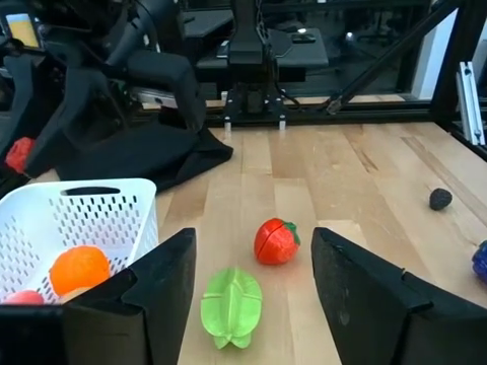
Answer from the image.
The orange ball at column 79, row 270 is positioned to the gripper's left.
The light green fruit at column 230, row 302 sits 161 millimeters from the gripper's fingertips.
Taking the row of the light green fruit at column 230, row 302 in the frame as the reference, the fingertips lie above it.
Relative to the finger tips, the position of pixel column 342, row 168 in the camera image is higher.
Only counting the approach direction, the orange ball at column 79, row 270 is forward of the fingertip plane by 153 millimeters.
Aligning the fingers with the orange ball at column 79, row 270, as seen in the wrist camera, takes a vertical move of 116 millimeters down.
